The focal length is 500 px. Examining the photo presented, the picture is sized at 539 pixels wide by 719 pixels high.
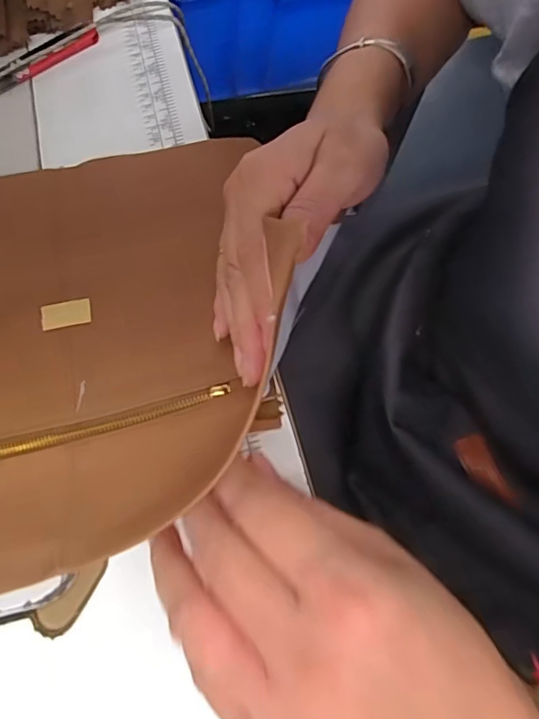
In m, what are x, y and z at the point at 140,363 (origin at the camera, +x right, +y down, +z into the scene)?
(-0.070, 0.001, 0.262)

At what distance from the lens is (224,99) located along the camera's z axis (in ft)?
2.054

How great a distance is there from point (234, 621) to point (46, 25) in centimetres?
39.0

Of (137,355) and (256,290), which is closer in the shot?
(256,290)

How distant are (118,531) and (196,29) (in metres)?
0.523

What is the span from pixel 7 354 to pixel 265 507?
0.169m

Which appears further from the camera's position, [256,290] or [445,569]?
[445,569]

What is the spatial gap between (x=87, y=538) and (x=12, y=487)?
5.5 cm

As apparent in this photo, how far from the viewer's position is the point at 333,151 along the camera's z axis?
0.223 meters

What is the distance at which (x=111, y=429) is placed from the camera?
9.71 inches

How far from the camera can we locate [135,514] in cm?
21.1

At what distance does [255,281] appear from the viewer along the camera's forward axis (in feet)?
0.711

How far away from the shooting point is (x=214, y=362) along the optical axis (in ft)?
0.848

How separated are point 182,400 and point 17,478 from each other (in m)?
0.088

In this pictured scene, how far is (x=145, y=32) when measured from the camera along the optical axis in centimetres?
33.1

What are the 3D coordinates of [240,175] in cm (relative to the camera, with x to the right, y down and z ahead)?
(-1.5, -8.7, 22.5)

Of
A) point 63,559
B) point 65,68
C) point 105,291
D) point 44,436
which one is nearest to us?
point 63,559

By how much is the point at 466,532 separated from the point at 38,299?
325 millimetres

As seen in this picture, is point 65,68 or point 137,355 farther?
point 65,68

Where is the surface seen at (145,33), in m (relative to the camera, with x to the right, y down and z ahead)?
(-0.092, -0.240, 0.331)

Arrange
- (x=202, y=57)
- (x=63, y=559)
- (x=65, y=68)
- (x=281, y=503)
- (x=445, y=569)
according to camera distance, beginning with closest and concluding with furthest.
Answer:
(x=281, y=503) → (x=63, y=559) → (x=65, y=68) → (x=445, y=569) → (x=202, y=57)

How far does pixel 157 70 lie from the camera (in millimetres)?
325

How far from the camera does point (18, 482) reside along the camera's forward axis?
0.237 meters
